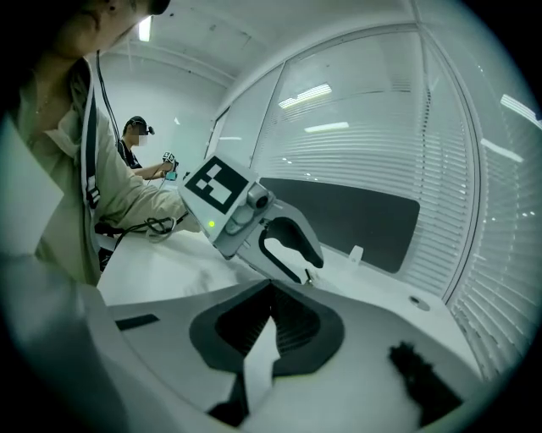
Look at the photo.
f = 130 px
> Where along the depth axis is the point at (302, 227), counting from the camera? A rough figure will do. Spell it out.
Eighteen centimetres
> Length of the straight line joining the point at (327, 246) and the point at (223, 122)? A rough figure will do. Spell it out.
Two hundred eighty-five centimetres
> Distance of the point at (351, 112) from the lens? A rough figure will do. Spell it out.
Forty-eight centimetres
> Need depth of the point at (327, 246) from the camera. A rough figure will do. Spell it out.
Fifty-two centimetres
